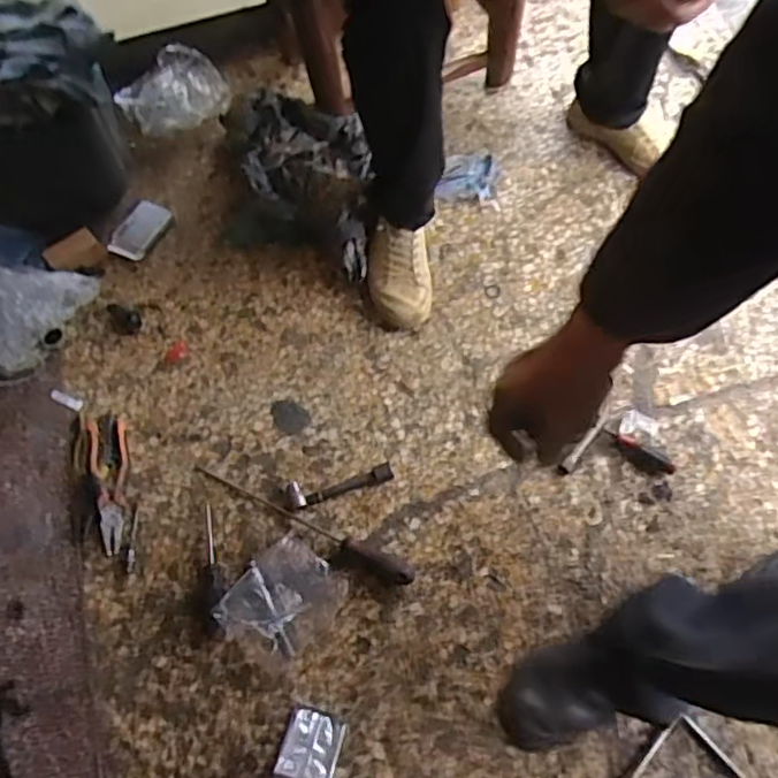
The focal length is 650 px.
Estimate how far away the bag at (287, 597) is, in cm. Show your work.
Edge pixels: (319, 556), (244, 646)
Real size parallel to the image plane: about 15.4 cm
Size in the image = sqrt((319 - 244)^2 + (646 - 556)^2) = 117 px
Depth = focal length * real size / size in the image = 650 * 15.4 / 117 = 85.6 cm
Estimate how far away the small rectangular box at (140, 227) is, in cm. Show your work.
Edge pixels: (159, 205), (119, 256)
Real size parallel to the image plane: about 11.6 cm
Size in the image = sqrt((159 - 119)^2 + (256 - 205)^2) = 65 px
Depth = focal length * real size / size in the image = 650 * 11.6 / 65 = 116.0 cm
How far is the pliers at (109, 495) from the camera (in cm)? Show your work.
Edge pixels: (105, 416), (113, 557)
Real size parallel to the image plane: about 20.3 cm
Size in the image = sqrt((113 - 105)^2 + (557 - 416)^2) = 141 px
Depth = focal length * real size / size in the image = 650 * 20.3 / 141 = 93.6 cm
